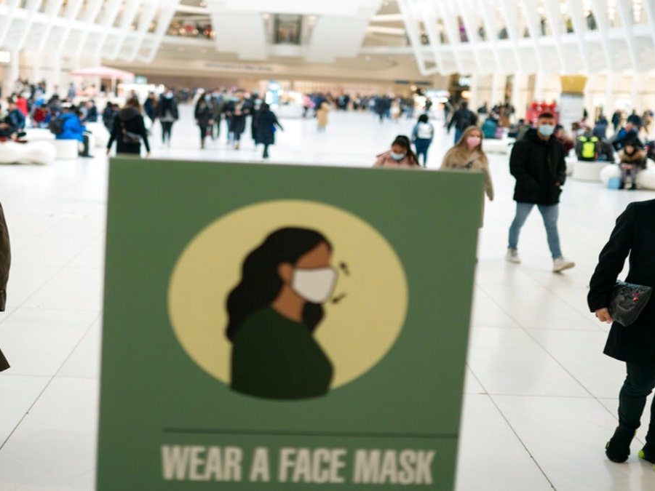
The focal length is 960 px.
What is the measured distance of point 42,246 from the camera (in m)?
9.60

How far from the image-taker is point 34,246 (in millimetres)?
9571

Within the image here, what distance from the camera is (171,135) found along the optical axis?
29886 mm

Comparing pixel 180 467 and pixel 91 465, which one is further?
pixel 91 465

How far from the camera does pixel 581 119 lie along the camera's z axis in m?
29.0

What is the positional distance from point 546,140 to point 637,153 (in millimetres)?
9751

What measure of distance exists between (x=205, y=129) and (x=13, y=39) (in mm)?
30343

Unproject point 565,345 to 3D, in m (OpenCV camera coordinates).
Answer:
(1.63, 0.69, 6.68)

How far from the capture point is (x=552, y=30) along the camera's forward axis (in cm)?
4553

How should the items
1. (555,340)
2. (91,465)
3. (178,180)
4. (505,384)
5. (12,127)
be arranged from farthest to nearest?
(12,127), (555,340), (505,384), (91,465), (178,180)

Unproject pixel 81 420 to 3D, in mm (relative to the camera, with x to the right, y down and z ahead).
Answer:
(-1204, 854, 4666)

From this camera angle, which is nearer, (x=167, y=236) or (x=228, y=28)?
(x=167, y=236)

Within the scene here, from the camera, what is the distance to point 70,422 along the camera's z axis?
4.62 meters

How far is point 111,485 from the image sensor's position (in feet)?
6.57

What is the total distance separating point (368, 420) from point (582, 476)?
2588mm

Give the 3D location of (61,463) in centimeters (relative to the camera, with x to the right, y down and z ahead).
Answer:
(-115, 94, 411)

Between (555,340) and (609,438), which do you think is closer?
(609,438)

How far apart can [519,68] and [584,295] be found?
152ft

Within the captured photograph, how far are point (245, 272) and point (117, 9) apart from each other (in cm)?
6406

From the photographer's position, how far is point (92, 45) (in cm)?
6426

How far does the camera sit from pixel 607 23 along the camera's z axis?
3994 cm

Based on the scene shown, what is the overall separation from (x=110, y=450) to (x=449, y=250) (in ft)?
2.69

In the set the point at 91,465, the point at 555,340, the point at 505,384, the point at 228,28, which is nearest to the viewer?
the point at 91,465
